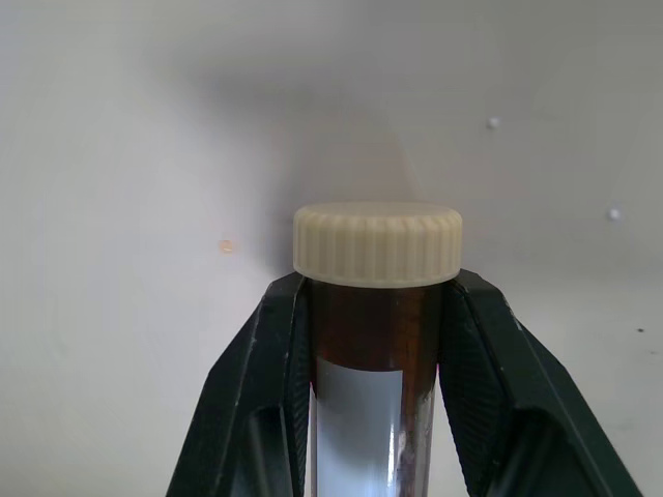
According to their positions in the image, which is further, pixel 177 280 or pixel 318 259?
pixel 177 280

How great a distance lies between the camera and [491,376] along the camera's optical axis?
0.203 feet

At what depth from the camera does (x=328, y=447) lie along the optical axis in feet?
0.283

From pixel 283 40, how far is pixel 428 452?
0.309 ft

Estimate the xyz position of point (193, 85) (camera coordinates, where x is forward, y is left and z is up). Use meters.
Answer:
(0.091, 0.029, 0.036)

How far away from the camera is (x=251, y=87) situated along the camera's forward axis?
0.090 metres

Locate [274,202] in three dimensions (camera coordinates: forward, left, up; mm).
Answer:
(98, 11, 11)

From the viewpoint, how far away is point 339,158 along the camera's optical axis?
0.093m

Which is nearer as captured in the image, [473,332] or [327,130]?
[473,332]

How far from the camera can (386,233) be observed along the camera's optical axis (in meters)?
0.071

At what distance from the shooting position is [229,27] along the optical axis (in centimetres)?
8.7

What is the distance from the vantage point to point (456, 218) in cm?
8.0

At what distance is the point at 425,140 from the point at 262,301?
5.0cm

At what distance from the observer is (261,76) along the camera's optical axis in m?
0.089

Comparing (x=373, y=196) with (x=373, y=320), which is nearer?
(x=373, y=320)

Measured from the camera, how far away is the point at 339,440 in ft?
0.277

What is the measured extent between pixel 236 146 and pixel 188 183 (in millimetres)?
15

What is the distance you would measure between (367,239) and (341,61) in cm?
4.2

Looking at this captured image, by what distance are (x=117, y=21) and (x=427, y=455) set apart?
0.116 m

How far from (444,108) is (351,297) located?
0.155 feet

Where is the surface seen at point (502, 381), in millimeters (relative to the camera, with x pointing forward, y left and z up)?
(60, -26, -19)
